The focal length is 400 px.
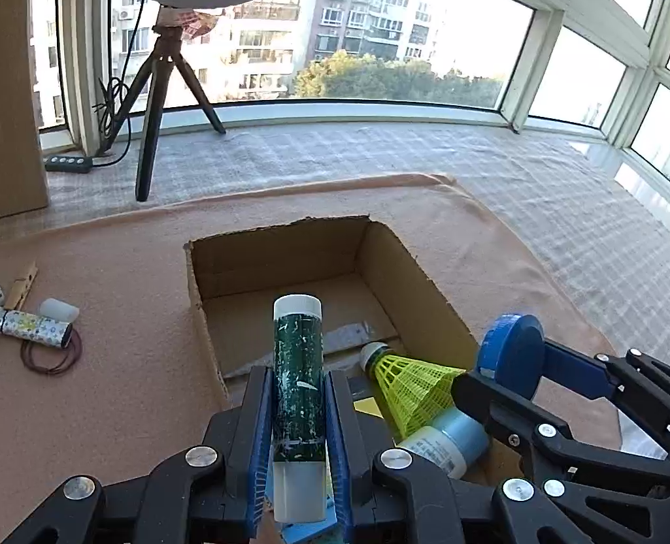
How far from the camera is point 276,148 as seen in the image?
0.54 metres

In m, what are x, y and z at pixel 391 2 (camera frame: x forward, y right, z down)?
(0.573, 0.106, -0.457)

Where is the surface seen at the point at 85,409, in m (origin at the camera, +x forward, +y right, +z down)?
(0.231, -0.172, 0.098)

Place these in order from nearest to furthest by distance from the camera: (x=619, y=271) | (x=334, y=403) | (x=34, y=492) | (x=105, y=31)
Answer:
(x=334, y=403) → (x=34, y=492) → (x=105, y=31) → (x=619, y=271)

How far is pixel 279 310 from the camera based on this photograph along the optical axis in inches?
4.96

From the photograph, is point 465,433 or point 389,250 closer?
point 465,433

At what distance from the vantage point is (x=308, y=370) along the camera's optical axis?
0.11 metres

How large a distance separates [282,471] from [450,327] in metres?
0.22

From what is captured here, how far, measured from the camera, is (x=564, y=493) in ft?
0.26

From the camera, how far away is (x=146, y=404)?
0.25 m

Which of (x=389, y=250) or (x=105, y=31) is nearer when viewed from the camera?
(x=389, y=250)

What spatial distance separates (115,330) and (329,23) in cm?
55.1

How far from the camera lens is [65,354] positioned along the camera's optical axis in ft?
0.83

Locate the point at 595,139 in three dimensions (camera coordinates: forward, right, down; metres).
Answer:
(1.147, 0.924, -0.458)

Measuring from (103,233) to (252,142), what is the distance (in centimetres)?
26.5

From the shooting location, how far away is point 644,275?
21.65 inches

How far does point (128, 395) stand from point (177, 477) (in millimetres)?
221

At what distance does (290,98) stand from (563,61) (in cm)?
80.5

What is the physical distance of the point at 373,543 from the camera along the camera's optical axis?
0.216ft

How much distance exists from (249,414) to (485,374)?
0.10m

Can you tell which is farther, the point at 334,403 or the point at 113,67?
the point at 113,67

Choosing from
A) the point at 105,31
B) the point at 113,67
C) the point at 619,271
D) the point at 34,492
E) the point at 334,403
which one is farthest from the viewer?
the point at 619,271

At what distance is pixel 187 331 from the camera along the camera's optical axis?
0.30 metres
